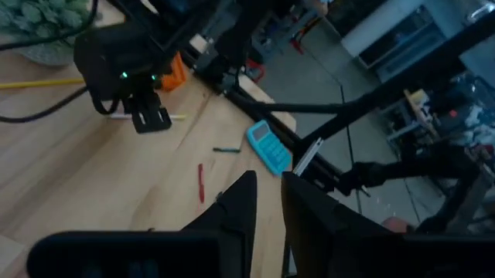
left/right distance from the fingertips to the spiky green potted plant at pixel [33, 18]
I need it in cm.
32 cm to the left
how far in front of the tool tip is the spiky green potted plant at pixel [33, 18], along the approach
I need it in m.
0.29 m
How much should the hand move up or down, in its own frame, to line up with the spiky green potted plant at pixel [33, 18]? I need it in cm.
10 cm up
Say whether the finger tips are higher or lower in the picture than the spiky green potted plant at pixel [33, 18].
lower
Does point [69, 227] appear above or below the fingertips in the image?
below
